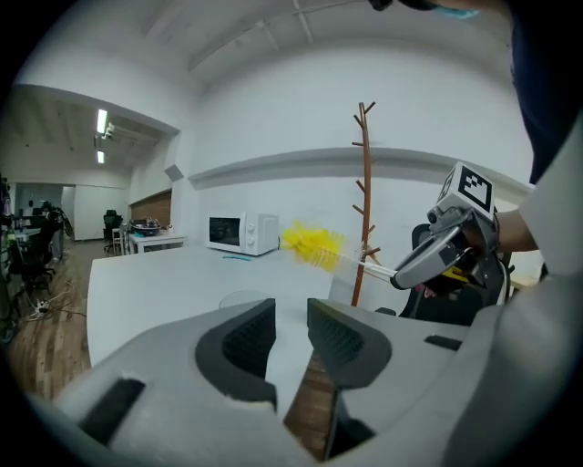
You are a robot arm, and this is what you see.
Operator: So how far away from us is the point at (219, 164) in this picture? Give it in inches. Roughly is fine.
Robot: 49
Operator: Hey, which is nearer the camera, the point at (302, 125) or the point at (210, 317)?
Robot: point at (210, 317)
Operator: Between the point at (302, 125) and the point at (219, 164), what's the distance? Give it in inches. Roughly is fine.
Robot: 36
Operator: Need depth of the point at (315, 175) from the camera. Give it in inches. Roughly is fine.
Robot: 41
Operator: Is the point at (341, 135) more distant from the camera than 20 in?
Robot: Yes
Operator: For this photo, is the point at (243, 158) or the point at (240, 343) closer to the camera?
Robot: point at (240, 343)
